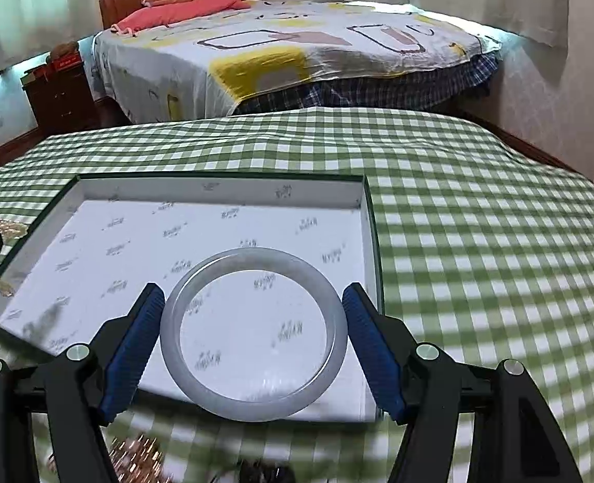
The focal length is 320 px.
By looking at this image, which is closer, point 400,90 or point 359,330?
point 359,330

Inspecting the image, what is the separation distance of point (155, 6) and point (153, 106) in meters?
1.478

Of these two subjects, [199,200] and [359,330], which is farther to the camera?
[199,200]

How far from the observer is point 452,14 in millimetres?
1146

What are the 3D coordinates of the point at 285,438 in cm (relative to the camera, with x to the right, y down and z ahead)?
(-0.3, 11.9, 16.5)

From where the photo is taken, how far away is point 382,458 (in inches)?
6.03

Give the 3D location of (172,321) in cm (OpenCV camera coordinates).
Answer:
(-4.6, 3.1, 11.1)

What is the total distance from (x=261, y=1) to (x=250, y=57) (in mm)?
2177

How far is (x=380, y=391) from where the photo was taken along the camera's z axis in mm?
80

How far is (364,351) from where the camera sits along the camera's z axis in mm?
96

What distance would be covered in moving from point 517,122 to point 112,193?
68.80 inches

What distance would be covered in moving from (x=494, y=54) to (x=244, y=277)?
155.4 centimetres

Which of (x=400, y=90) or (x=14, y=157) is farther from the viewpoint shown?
(x=14, y=157)

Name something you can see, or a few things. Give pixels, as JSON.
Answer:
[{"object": "pale grey bangle", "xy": [254, 402]}]

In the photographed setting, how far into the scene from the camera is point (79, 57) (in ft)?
4.851

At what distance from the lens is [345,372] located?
19.5 centimetres

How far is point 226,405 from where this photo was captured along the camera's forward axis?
9.7 centimetres

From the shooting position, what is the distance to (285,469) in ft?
0.464
